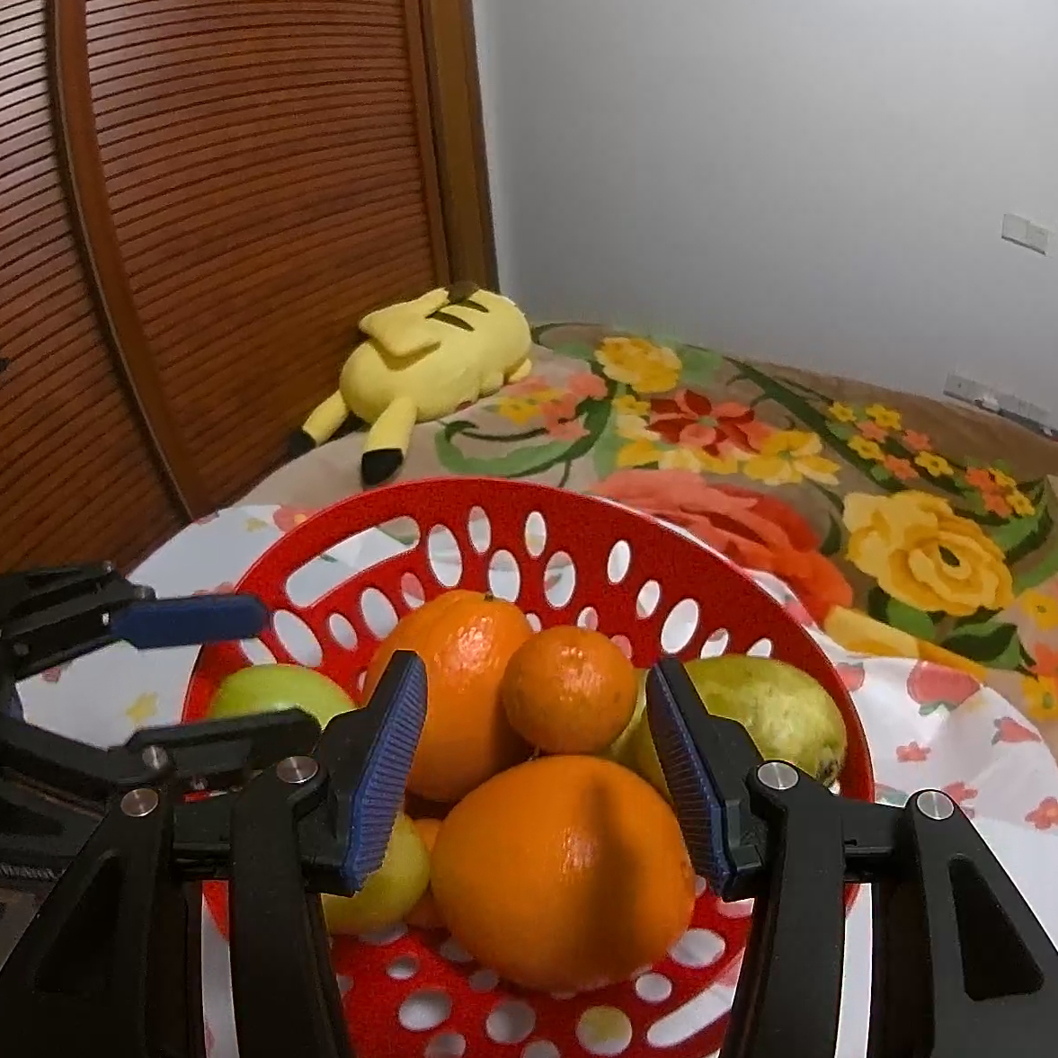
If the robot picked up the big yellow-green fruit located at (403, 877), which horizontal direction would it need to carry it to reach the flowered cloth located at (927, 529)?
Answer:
right
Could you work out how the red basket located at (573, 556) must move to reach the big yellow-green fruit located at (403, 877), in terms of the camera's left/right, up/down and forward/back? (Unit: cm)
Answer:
left: 5.8 cm, then down: 9.2 cm, then back: 12.1 cm
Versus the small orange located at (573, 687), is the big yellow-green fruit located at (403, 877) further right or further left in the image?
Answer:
left
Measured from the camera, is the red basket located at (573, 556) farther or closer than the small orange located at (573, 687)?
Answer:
farther
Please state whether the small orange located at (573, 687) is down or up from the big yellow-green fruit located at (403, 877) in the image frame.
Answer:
up
